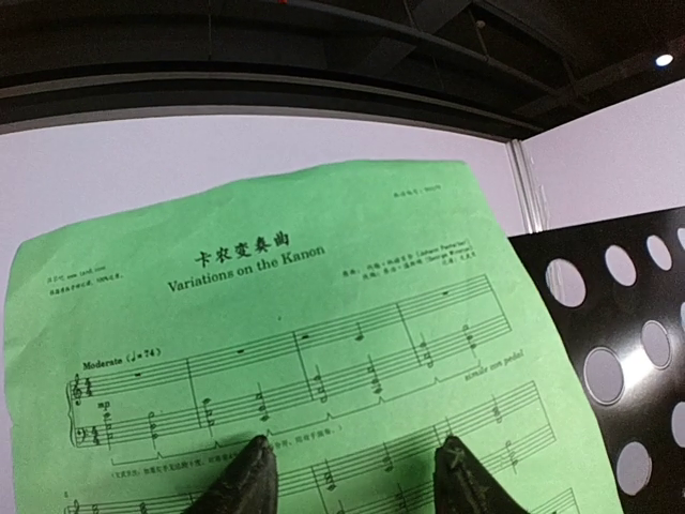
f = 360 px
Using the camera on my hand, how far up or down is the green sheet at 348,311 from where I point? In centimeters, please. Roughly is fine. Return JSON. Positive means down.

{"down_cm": -3}

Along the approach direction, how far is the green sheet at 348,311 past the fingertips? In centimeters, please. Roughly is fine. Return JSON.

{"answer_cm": 3}

